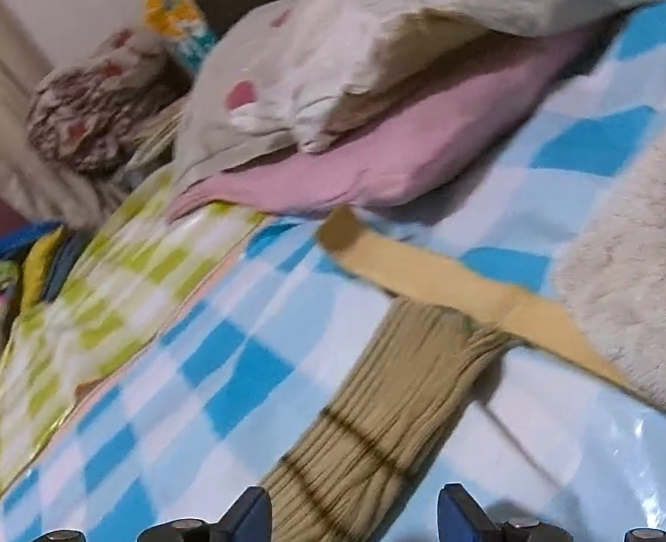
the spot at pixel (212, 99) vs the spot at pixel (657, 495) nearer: The spot at pixel (657, 495)
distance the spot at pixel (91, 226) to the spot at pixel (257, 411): 69.1 inches
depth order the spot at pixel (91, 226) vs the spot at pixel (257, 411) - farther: The spot at pixel (91, 226)
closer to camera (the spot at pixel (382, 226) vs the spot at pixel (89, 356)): The spot at pixel (382, 226)
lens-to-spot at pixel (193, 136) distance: 27.6 inches
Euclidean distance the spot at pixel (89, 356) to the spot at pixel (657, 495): 22.4 inches
